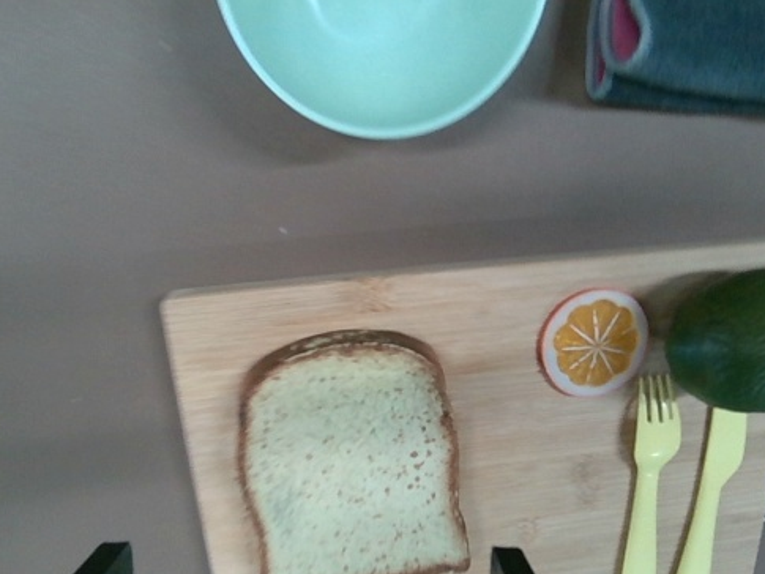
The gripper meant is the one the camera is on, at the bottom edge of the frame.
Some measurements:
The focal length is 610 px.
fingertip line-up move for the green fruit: right: 186 mm, up: 48 mm
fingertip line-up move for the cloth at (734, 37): right: 173 mm, up: 177 mm
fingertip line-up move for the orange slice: right: 132 mm, up: 42 mm
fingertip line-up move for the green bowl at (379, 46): right: 21 mm, up: 173 mm
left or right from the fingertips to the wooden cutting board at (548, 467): right
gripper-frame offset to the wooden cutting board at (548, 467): right: 118 mm, down: 31 mm, forward: 170 mm
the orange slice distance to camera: 309 mm
